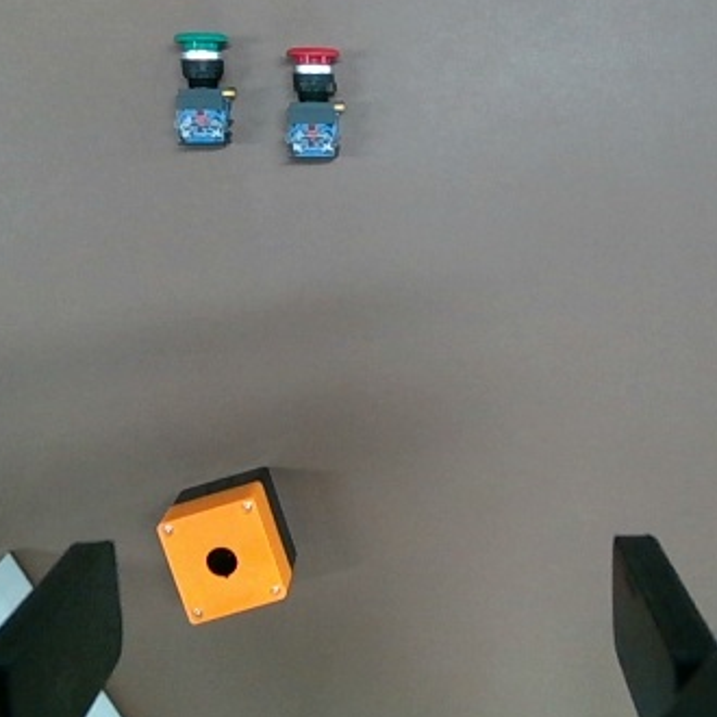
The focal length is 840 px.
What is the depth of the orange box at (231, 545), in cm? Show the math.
Physical size ≈ 8.4 cm
Edges: (170, 566), (286, 527)
Apparent size = sqrt((286 - 170)^2 + (566 - 527)^2) = 122 px
Distance = focal length * physical size / apparent size = 840 * 8.4 / 122 = 57.8 cm
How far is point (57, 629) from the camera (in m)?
0.125
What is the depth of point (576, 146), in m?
0.628
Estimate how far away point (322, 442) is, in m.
0.649
